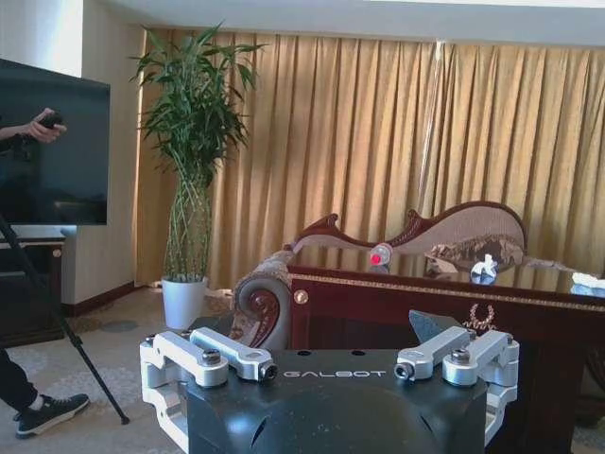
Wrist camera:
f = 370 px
**Question:** In this picture, how far from the camera is the spot at 526,186? I need it in feet.
**Answer:** roughly 10.2 ft

**Question:** Give me the depth of the spot at 560,277. I need it in feet.
**Answer:** roughly 4.2 ft

**Question:** Would the spot at 478,128 be farther from the viewpoint than the spot at 380,259?
**Answer:** yes

**Question:** Estimate the distance from the camera to the spot at 228,229. I need it in feet.
**Answer:** roughly 11.1 ft

**Question:** Measure the straight-line distance from the spot at 560,277 to the spot at 228,229. I need it in feet.
**Answer:** roughly 8.6 ft

